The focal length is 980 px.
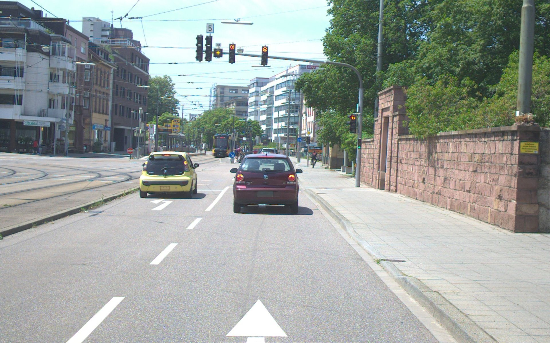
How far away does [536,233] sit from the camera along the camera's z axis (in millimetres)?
17753

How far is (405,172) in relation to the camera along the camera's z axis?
34.2 metres

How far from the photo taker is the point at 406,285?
11.1 meters

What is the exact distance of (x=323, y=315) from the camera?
8993 millimetres

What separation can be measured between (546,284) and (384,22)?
44.9m

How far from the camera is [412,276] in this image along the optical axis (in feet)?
38.4

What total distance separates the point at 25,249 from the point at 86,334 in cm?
693

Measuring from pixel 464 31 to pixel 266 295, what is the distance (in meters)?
33.6

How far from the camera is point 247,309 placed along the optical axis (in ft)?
30.6

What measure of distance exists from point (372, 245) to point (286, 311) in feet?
21.4

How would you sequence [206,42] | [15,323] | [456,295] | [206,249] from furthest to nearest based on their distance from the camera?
[206,42]
[206,249]
[456,295]
[15,323]

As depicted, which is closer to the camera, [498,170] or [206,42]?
[498,170]

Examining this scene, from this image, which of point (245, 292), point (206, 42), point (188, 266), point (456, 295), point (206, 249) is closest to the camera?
point (456, 295)

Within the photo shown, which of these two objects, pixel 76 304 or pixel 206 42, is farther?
pixel 206 42

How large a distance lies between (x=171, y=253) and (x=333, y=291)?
432 centimetres

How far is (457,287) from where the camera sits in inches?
402

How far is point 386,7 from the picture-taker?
180ft

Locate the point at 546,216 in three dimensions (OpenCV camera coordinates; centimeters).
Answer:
(497, 88, 1786)

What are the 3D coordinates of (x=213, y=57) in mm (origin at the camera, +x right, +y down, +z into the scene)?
(-2532, -4713, 41823)

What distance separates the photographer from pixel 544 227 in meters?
17.9

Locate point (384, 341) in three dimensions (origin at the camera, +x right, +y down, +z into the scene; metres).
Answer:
(0.90, 1.38, 7.87)

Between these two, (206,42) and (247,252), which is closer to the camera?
(247,252)

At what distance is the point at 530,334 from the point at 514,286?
111 inches
